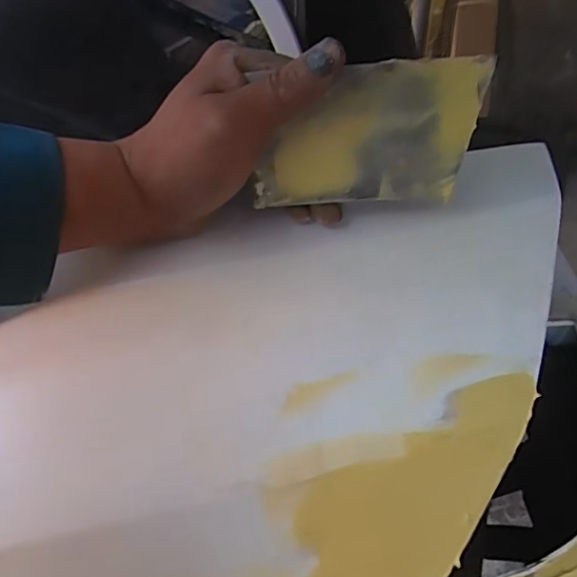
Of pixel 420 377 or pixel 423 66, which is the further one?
pixel 420 377

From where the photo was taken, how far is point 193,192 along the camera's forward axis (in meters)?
0.282

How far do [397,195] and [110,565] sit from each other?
0.931 feet

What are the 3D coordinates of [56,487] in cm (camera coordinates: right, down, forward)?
(-14.1, 12.1, 32.6)

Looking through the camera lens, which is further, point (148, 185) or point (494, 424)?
point (494, 424)

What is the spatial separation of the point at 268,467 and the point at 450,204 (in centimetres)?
19.1

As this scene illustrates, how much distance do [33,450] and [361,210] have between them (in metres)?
0.247

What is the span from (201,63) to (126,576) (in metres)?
0.306

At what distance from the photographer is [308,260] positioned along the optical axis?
327 millimetres

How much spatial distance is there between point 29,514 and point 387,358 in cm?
23.7

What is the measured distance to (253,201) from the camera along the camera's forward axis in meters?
0.314

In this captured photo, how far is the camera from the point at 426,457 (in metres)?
0.321

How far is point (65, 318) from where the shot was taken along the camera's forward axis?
1.050 feet

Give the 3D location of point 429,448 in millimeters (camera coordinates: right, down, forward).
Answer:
(84, 96, 320)

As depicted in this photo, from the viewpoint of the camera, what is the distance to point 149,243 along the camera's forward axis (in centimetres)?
31.7

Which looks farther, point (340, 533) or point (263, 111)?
point (340, 533)

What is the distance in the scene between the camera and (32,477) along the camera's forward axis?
32.7cm

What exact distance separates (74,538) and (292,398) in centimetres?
15.6

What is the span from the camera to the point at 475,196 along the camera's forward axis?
332 millimetres

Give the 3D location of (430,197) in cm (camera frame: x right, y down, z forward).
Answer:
(8.4, -5.4, 31.7)

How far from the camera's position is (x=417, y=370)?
0.323 metres
